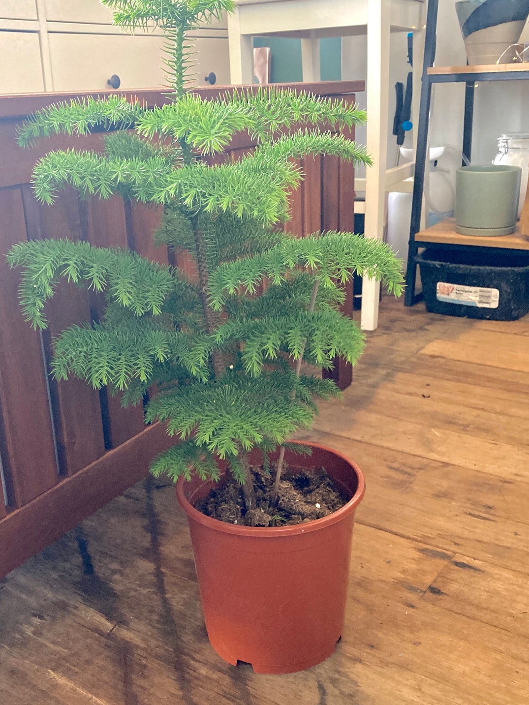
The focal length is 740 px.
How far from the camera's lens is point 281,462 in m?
0.94

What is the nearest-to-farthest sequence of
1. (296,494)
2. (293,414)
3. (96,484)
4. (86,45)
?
(293,414) → (296,494) → (96,484) → (86,45)

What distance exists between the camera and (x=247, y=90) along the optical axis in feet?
3.66

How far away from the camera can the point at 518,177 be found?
7.25 ft

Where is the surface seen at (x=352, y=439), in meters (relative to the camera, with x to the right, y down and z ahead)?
(0.17, 0.17, 1.48)

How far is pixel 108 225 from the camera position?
1.10 meters

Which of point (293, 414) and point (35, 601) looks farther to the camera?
point (35, 601)

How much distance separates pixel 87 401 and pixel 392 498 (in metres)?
0.54

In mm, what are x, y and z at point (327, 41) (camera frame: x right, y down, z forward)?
(223, -1099, 2639)

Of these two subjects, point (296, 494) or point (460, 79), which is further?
point (460, 79)

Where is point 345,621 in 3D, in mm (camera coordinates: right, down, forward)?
(107, 357, 991)

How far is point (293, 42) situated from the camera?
2688mm

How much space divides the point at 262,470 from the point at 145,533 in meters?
0.31

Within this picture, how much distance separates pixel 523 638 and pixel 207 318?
1.87 ft

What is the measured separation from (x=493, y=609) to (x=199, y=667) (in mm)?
400

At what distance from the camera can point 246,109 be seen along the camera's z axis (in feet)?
2.33

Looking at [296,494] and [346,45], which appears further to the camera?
[346,45]

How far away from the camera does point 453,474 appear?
135cm

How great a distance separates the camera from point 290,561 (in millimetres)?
835

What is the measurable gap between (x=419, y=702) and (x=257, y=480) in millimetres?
326

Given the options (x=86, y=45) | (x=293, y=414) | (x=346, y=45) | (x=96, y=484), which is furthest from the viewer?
(x=346, y=45)

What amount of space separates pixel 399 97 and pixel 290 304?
171 centimetres

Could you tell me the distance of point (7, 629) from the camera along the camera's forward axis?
98 centimetres
